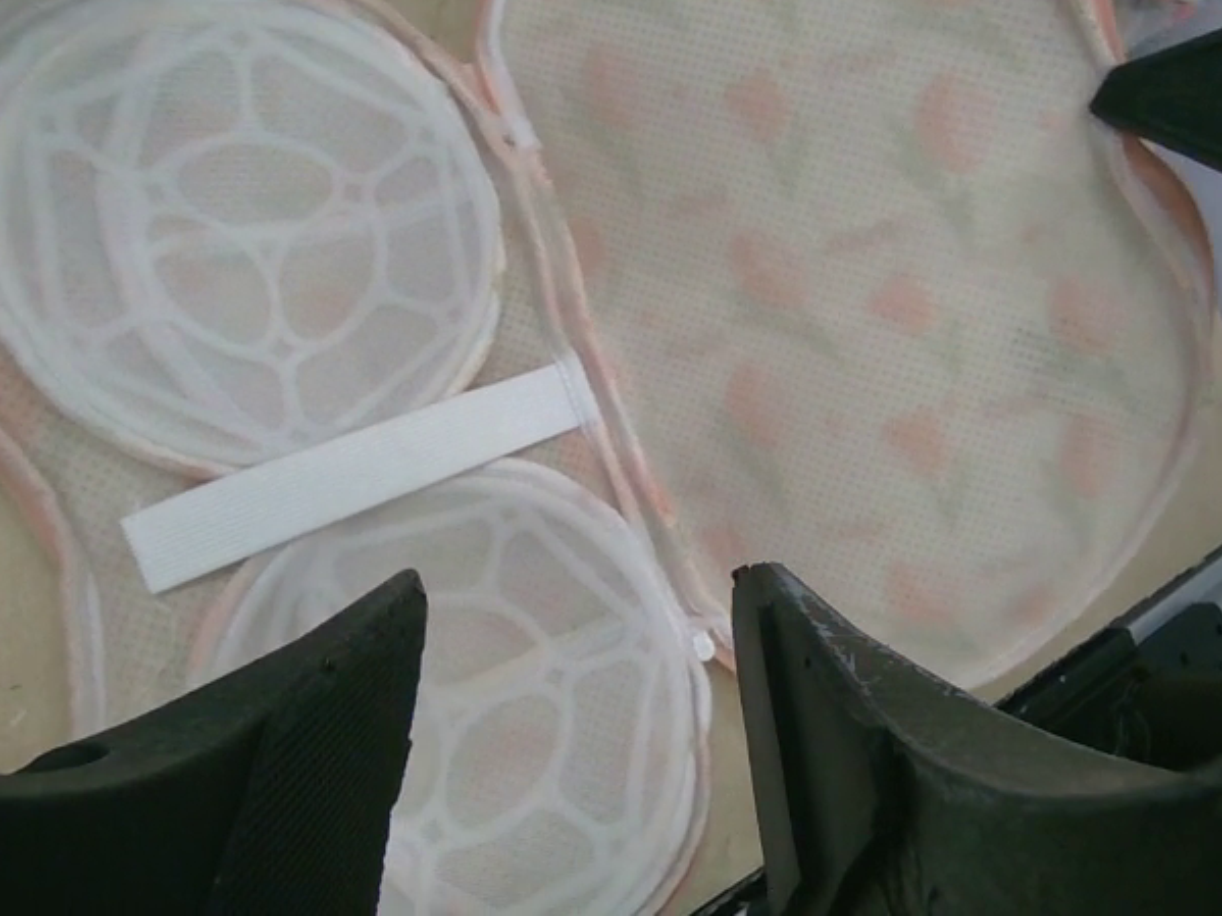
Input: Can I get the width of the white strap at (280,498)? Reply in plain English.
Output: Measured across, the white strap at (280,498) comes to 1.0 in.
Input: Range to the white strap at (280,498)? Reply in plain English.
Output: The white strap at (280,498) is at a depth of 10.3 in.
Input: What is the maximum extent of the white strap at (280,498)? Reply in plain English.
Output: The longest visible dimension of the white strap at (280,498) is 6.0 in.
